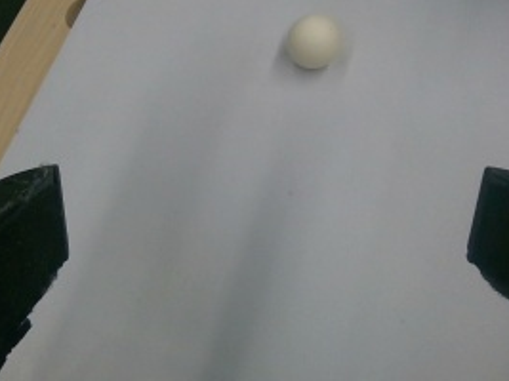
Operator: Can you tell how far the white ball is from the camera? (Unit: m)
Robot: 0.299 m
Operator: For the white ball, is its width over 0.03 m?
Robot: Yes
